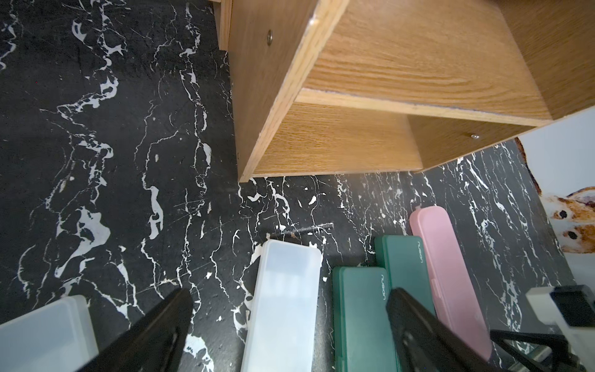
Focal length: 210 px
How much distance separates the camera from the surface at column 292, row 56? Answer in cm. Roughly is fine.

It's about 9 centimetres away.

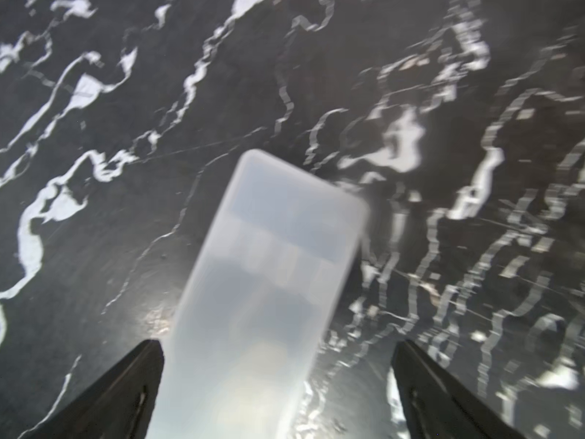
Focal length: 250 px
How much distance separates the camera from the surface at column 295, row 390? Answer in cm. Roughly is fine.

It's about 14 centimetres away.

